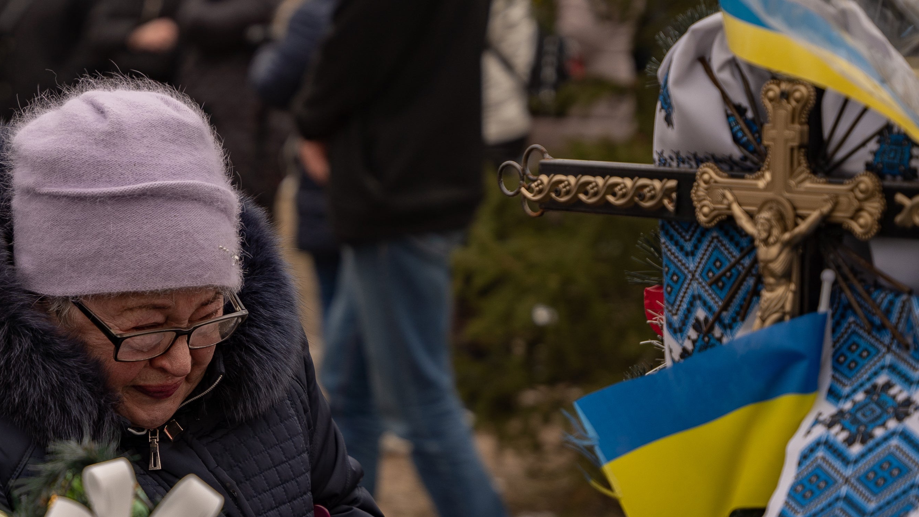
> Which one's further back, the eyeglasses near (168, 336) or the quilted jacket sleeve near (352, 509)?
quilted jacket sleeve
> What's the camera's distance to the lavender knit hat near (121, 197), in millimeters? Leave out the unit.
1663
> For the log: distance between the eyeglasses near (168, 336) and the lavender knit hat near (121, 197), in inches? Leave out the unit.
5.2
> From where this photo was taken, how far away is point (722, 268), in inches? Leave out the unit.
53.0
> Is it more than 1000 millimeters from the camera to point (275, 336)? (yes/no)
yes
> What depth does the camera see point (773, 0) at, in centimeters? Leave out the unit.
127.3
